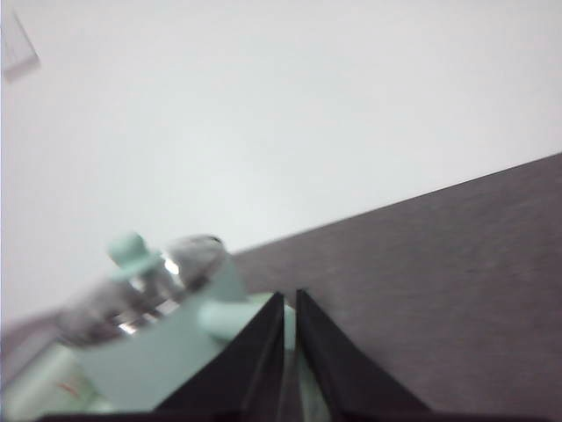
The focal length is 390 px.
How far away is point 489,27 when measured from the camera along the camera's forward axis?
618 mm

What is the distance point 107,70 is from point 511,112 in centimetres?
70.2

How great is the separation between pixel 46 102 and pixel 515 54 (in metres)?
0.83

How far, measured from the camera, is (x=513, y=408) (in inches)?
10.63

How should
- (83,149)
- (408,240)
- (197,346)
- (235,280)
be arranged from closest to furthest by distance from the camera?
(197,346) → (235,280) → (408,240) → (83,149)

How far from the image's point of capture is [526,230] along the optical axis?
1.530 feet

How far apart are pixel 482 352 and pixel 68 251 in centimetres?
83.3

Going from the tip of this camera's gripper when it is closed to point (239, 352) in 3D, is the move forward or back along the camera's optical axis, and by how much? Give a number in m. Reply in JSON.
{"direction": "back", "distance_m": 0.038}

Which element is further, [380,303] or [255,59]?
[255,59]

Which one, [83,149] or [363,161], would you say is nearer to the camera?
[363,161]

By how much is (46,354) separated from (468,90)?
2.230 ft

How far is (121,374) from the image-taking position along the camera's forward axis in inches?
12.12

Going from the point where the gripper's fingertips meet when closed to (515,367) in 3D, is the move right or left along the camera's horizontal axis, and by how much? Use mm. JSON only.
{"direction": "right", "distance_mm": 171}

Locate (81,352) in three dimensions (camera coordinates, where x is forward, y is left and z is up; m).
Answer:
(0.315, 0.163, -0.113)

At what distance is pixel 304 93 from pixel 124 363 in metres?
0.53

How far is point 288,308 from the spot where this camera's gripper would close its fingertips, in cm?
16.5

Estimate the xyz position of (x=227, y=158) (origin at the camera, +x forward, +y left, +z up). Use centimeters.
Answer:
(75.7, 11.5, 9.8)

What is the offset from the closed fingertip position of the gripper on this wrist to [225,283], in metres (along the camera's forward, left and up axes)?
(0.219, 0.055, -0.034)

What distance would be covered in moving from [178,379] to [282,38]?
55.8cm

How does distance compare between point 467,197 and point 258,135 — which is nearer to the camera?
point 467,197

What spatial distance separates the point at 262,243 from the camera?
79.0 cm

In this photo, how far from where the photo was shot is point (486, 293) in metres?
0.39

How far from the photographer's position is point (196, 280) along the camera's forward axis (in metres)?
0.32

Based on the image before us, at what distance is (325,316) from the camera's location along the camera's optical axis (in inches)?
4.06

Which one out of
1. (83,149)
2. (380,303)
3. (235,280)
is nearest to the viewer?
(235,280)

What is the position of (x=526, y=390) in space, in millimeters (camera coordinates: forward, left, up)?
(278, -167, -127)

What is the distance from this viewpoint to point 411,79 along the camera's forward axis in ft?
2.17
